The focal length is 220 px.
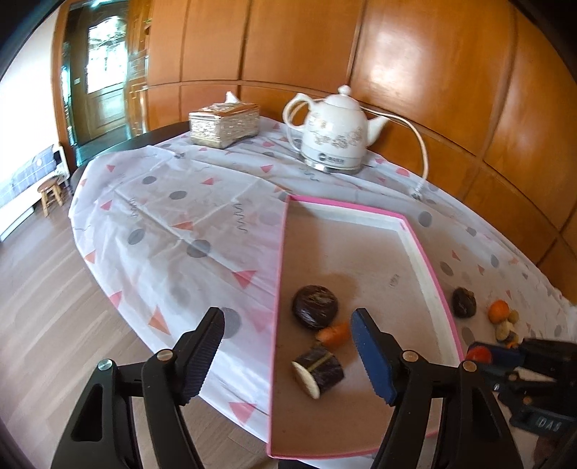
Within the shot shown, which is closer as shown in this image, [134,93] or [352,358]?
[352,358]

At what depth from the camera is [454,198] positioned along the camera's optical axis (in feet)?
1.475

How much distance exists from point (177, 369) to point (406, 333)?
0.218 m

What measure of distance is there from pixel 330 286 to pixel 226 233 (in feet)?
0.467

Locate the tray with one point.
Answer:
(283, 289)

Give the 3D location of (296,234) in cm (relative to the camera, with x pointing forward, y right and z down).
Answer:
(28.3, 1.3, -2.2)

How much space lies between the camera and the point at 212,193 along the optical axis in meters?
0.337

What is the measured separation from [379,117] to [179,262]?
0.476 m

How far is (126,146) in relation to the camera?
1.610 feet

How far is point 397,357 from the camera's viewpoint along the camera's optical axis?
0.237 ft

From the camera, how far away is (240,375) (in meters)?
0.165

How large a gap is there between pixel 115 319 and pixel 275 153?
0.454 metres

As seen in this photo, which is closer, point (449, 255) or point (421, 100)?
point (449, 255)

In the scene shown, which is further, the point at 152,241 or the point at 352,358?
the point at 152,241

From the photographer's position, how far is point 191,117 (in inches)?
17.75

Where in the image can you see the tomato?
(478, 354)

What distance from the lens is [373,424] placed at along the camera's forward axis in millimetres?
132

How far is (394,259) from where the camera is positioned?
0.277 meters

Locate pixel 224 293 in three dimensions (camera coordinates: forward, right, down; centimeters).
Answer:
(21.0, -6.1, 4.2)
